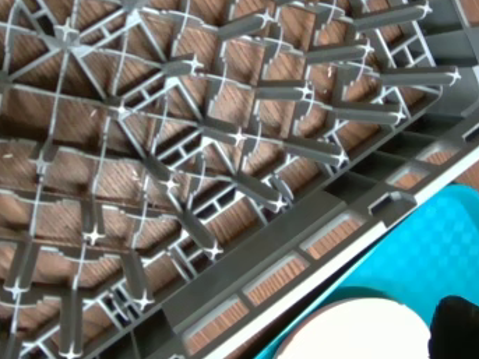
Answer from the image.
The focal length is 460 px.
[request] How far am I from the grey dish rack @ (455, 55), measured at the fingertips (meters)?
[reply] 0.365 meters
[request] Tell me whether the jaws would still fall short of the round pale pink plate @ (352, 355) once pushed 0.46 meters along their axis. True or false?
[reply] False
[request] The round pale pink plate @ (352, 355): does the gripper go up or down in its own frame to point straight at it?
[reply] Down
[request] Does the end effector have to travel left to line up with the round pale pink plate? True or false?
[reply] False
